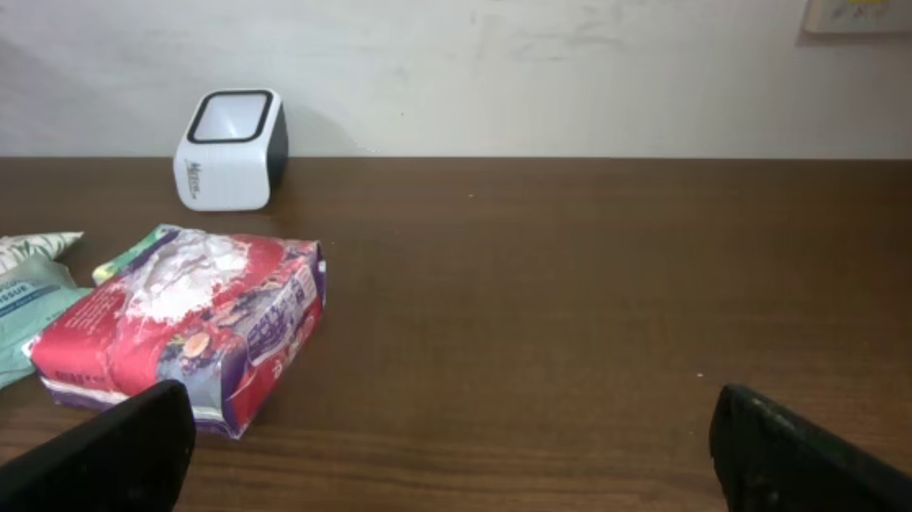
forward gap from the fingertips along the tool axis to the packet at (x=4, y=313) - 0.197 meters.
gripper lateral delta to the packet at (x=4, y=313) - 0.276 meters to the left.
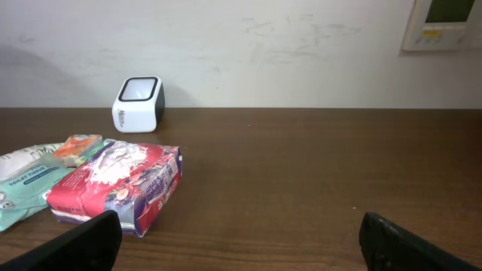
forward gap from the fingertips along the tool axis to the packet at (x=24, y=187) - 0.183 meters.
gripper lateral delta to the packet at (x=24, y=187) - 0.279 meters to the left.
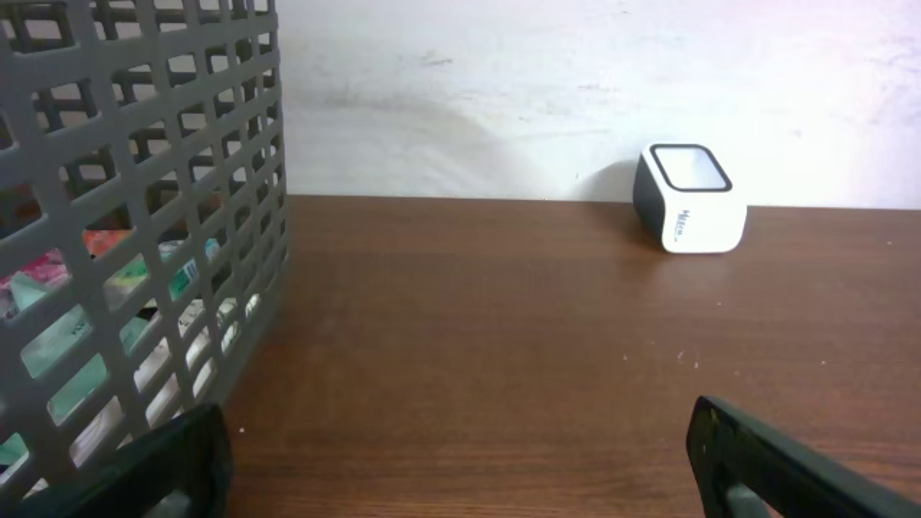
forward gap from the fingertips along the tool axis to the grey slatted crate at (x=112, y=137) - 0.111 meters.
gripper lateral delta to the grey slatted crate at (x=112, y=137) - 0.135 meters to the left.
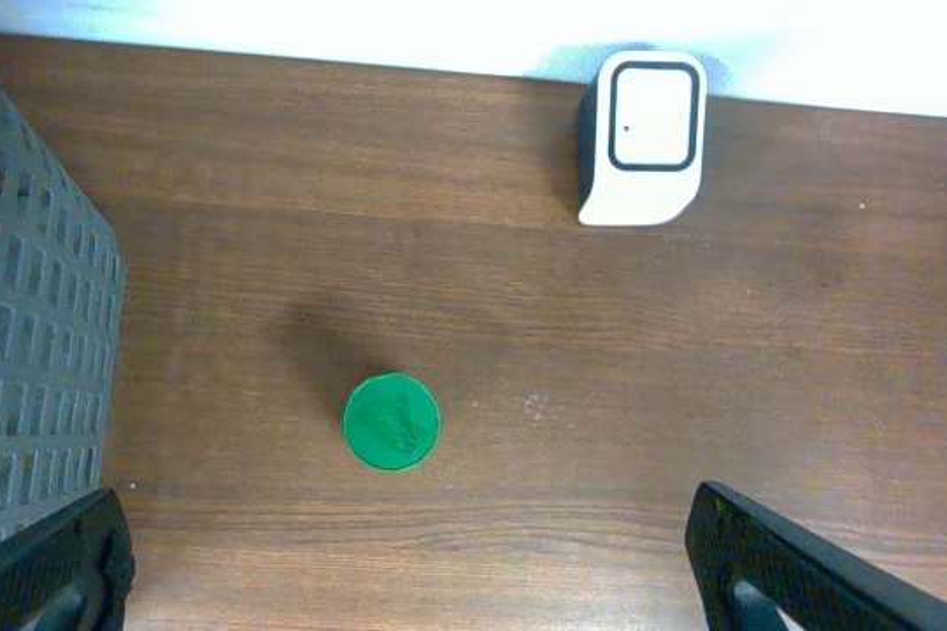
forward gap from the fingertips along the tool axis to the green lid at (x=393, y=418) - 0.244 meters.
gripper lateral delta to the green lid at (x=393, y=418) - 0.013 meters to the left.
